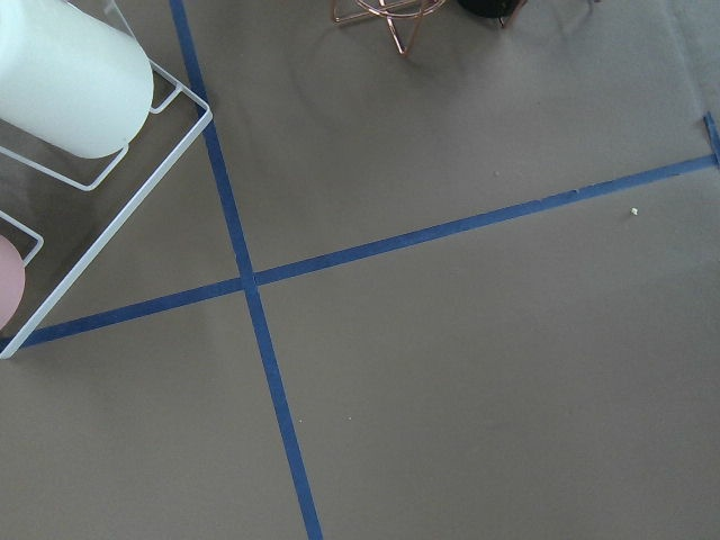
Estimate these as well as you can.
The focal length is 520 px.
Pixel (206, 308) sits 37.7cm from the camera.
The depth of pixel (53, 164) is 37.4cm.
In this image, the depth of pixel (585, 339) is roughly 40.5cm.
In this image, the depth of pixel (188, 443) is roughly 36.6cm.
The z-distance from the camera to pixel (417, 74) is 41.3cm.
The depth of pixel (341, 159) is 39.9cm.
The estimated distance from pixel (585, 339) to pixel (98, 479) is 36.8cm.
